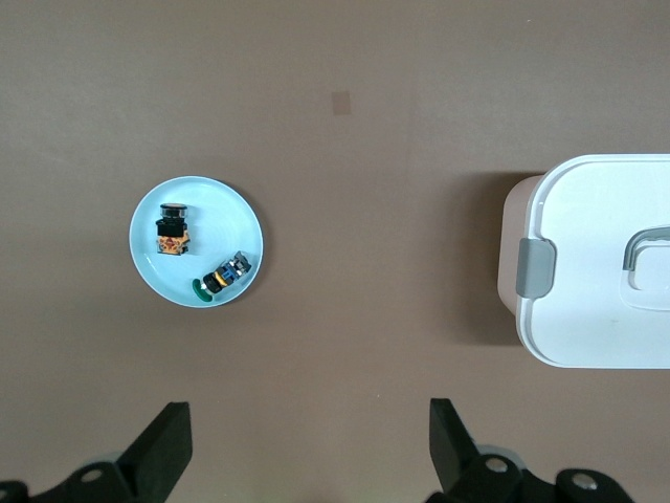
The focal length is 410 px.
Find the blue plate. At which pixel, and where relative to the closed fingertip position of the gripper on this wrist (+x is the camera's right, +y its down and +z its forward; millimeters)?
(153, 276), offset (-255, -33, 416)

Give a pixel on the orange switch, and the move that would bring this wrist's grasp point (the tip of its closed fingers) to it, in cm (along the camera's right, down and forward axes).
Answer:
[173,233], offset (-21.3, -9.3, 38.3)

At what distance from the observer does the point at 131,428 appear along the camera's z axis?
0.636m

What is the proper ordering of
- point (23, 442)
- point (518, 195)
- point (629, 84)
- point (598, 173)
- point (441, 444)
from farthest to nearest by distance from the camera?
point (23, 442), point (629, 84), point (518, 195), point (598, 173), point (441, 444)

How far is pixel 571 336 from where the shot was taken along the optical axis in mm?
446

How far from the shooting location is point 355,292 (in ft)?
1.953

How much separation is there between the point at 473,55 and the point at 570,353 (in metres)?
0.391

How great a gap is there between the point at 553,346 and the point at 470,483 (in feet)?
1.344

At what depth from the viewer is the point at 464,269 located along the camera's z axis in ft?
1.934

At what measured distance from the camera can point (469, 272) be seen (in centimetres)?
59.0

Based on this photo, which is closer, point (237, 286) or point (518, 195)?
point (518, 195)

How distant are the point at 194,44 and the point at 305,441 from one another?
0.599m

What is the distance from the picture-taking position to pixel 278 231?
1.893 ft

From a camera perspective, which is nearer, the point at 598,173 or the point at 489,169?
the point at 598,173

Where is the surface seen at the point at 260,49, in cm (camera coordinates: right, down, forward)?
(-10.2, -27.0, 52.9)

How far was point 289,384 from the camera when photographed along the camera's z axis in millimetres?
623

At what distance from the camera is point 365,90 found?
54.0 cm

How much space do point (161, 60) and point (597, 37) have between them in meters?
0.574

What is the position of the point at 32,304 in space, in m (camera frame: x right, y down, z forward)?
(-0.452, 0.072, 0.595)
